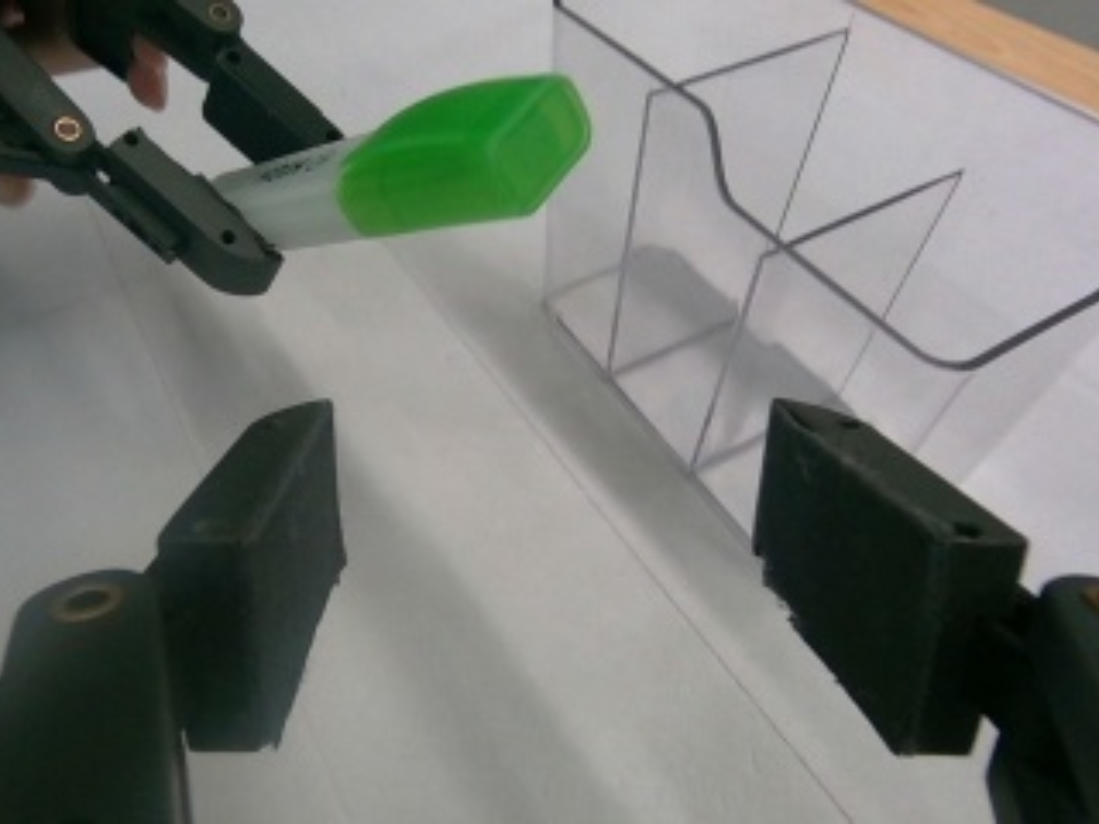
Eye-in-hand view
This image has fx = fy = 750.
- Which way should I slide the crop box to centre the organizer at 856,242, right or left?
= right
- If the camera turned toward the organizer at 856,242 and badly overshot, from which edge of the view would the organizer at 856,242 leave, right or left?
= left
